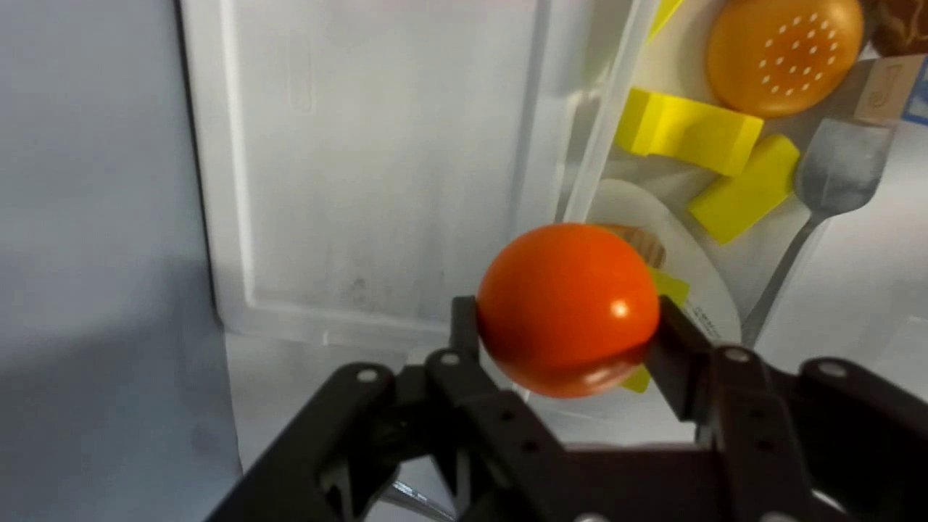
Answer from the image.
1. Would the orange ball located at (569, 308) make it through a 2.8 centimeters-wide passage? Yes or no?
no
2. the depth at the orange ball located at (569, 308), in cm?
Along the camera's viewing axis, the orange ball located at (569, 308) is 13.9 centimeters out.
